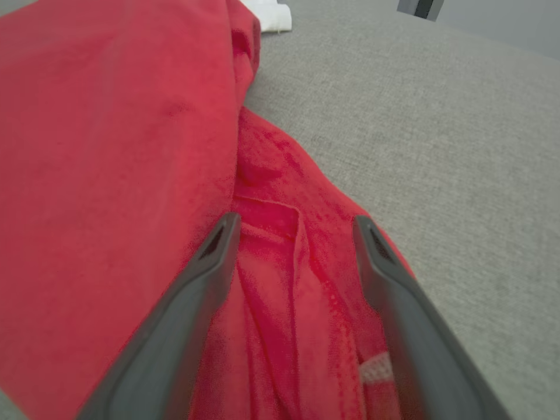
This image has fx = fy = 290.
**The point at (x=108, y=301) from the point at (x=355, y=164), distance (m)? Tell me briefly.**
About 0.123 m.

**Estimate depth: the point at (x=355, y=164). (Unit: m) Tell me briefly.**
Estimated at 0.148 m.

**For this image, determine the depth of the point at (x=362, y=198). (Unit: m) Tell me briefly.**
Looks like 0.137 m.

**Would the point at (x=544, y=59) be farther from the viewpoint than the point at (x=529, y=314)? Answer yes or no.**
yes

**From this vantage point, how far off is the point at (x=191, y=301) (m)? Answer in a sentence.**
It's 0.072 m away.

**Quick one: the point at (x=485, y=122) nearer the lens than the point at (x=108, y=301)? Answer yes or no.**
no

